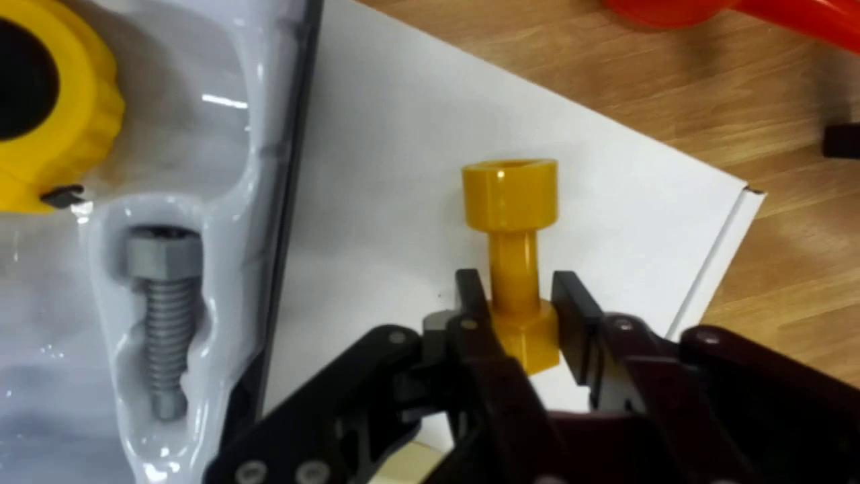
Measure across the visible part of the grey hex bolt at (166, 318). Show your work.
True span ≈ 5.3 cm
Endpoints: (162, 225), (171, 420)
Apparent span = √((171 - 162)² + (420 - 225)²) = 195 px
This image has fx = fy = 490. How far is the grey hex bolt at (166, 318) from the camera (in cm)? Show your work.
Distance from the camera = focal length · true span / apparent span = 490 · 5.3 / 195 = 13.3 cm
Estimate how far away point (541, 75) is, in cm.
27.9
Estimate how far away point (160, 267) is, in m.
0.119
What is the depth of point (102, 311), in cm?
12.2
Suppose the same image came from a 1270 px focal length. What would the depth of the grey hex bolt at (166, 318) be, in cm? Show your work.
Distance from the camera = focal length · true span / apparent span = 1270 · 5.3 / 195 = 34.5 cm
